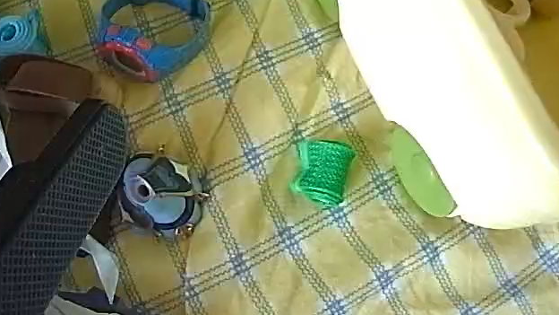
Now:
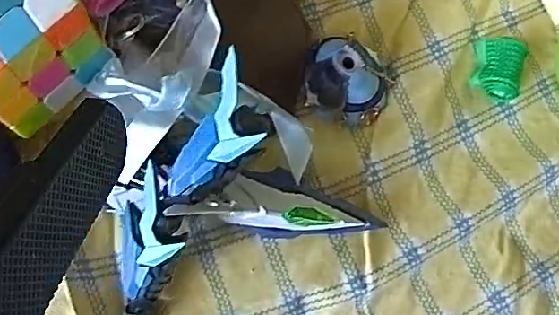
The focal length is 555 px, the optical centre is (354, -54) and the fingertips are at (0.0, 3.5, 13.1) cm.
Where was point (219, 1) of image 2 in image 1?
[14, 138]
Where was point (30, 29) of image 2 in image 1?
out of view
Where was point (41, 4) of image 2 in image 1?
out of view
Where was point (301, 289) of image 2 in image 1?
out of view
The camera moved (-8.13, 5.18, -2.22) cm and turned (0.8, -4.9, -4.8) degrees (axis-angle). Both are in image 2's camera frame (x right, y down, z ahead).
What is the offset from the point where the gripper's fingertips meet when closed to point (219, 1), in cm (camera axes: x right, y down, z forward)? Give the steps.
Match in image 1: (14, 138)
Lens distortion: too large to triangulate
Estimated depth: about 24.4 cm
Right of the camera: about -6.1 cm
Down from the camera: about 2.5 cm
From the fingertips = (right, down, depth) - fingertips = (-6.1, 2.5, 24.4) - (0.0, 3.5, 13.1) = (-6.1, -1.0, 11.3) cm
If I closed now, would that point be between the fingertips? no
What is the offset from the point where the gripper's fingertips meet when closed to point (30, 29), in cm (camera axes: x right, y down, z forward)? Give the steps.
Match in image 1: out of view, so can't triangulate
Estimated depth: about 17.1 cm
Right of the camera: about -11.5 cm
Down from the camera: about 2.9 cm
From the fingertips = (right, down, depth) - fingertips = (-11.5, 2.9, 17.1) - (0.0, 3.5, 13.1) = (-11.5, -0.6, 4.0) cm
If I closed now, would that point be between the fingertips? no
